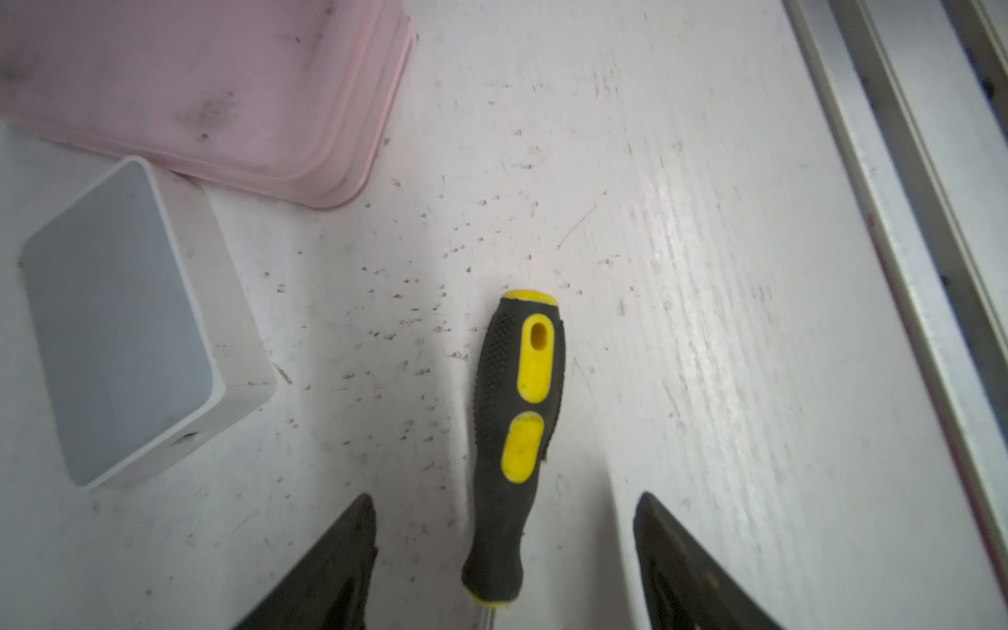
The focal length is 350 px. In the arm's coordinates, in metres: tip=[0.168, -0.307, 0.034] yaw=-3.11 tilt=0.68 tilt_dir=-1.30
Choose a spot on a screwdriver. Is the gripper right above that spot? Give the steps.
Screwdriver: at (517, 414)
Spot straight below the gripper: (505, 503)
Gap right in the image ≈ 0.005 m
Gap up in the image ≈ 0.023 m
Image right, in the arm's axes = (cos(yaw), sin(yaw)) = (cos(-3.11), sin(-3.11)) = (-1.000, -0.032)
Image up, in the arm's axes = (-sin(yaw), cos(yaw)) = (0.032, -1.000)
Move = gap right × image right + gap up × image up = 0.005 × (-1.000, -0.032) + 0.023 × (0.032, -1.000) = (-0.004, -0.023) m
New position = tip + move = (0.168, -0.307) + (-0.004, -0.023) = (0.164, -0.330) m
Length of the move = √((-0.004)² + (-0.023)²) = 0.023 m
Lined up (within 0.02 m)? 0.023 ≥ 0.02, so no
